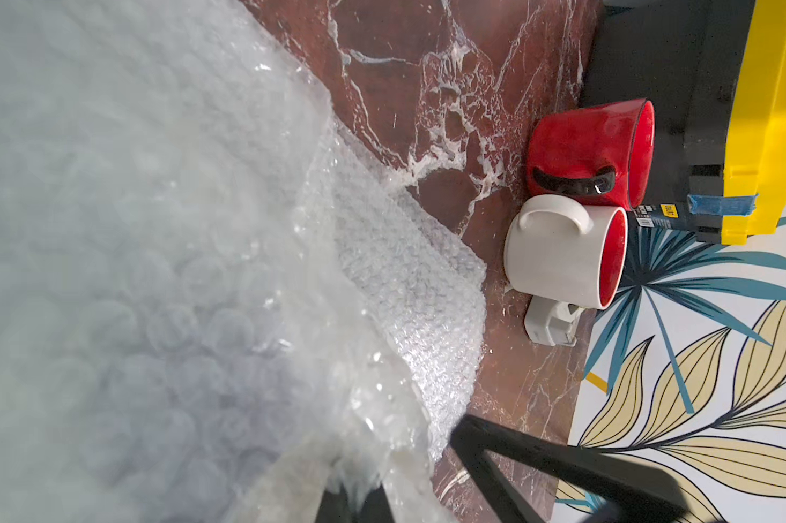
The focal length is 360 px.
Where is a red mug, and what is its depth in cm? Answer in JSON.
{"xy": [591, 146], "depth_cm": 30.3}
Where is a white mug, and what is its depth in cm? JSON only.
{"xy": [565, 237], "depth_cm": 30.3}
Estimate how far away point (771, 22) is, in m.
0.306
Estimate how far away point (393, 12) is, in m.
0.211
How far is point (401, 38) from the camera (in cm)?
21.8
